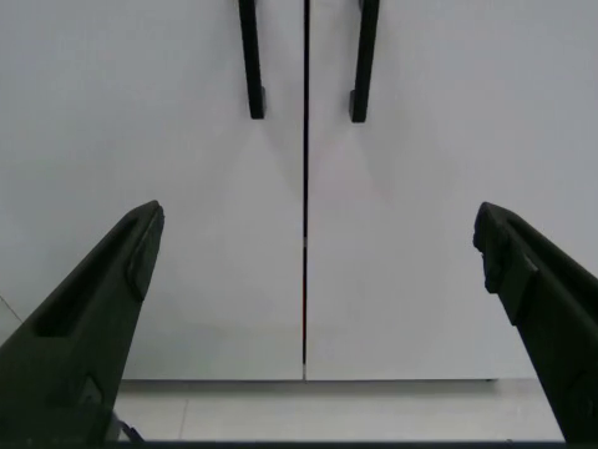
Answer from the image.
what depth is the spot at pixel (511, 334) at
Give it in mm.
The depth is 558 millimetres.

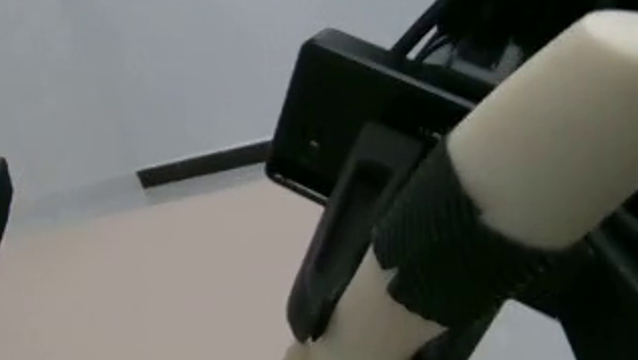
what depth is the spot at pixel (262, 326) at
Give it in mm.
The depth is 638 millimetres.

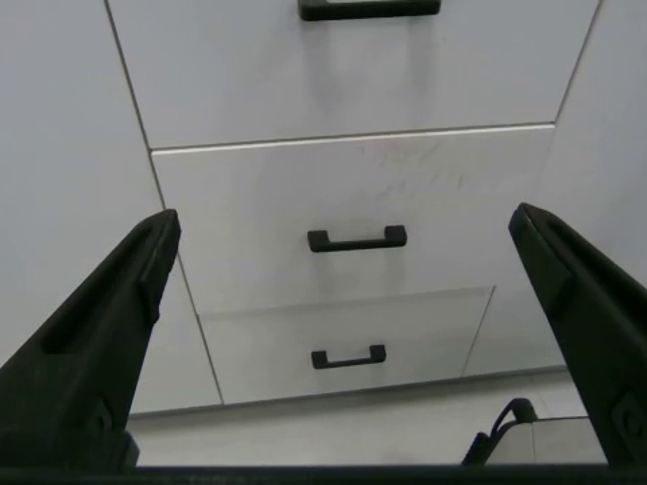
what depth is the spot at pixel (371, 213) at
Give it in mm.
The depth is 453 millimetres.

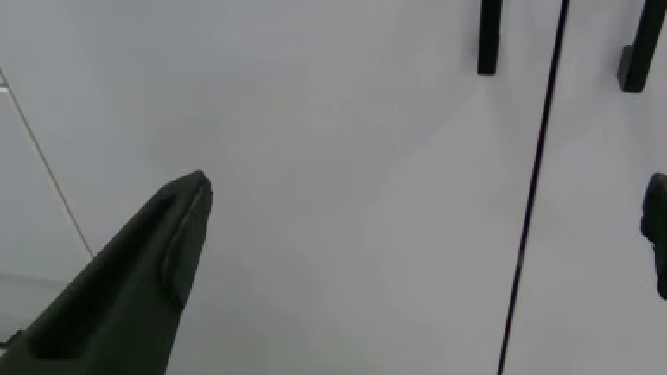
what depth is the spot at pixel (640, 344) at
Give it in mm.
The depth is 427 millimetres.

